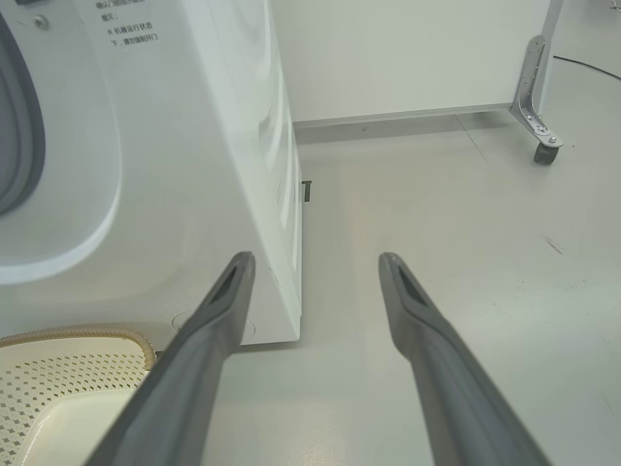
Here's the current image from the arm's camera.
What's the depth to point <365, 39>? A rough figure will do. 67 centimetres
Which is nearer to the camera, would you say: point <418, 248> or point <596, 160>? point <418, 248>
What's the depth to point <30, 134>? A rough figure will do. 22 centimetres
